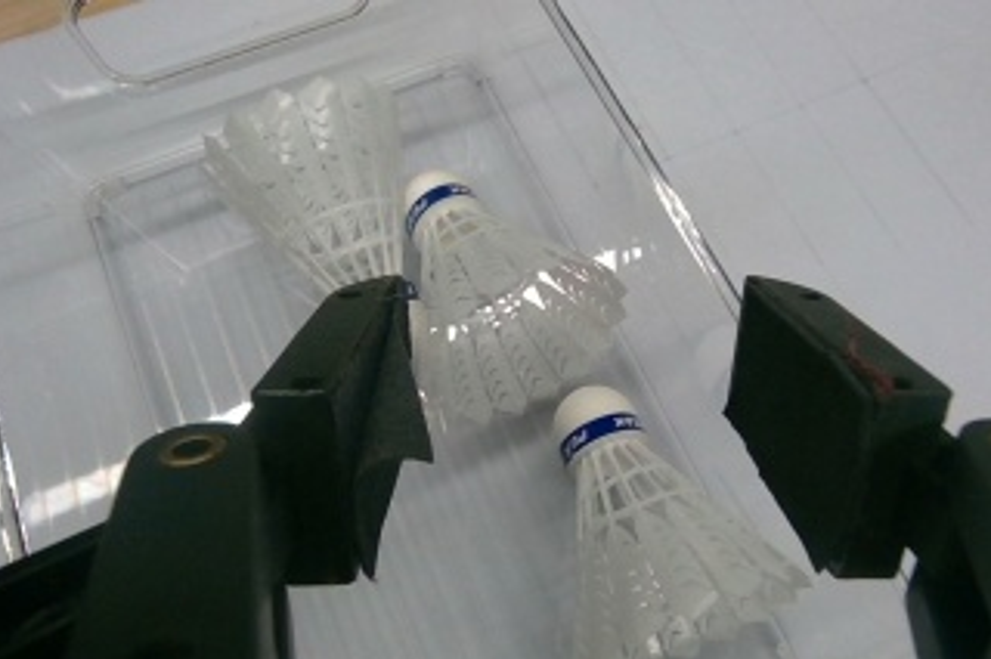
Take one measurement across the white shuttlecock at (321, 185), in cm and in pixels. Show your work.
Physical size ≈ 4.9 cm
Opposite edges: (236, 208), (401, 165)
Size in pixels = √((401 − 236)² + (208 − 165)²) = 171 px
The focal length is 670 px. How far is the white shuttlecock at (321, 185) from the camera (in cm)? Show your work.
Depth = focal length × physical size / size in pixels = 670 × 4.9 / 171 = 19.2 cm
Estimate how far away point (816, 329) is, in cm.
9.2
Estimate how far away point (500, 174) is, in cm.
24.7
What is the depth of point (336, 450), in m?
0.080
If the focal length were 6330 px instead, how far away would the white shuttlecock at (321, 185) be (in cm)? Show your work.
Depth = focal length × physical size / size in pixels = 6330 × 4.9 / 171 = 181.4 cm
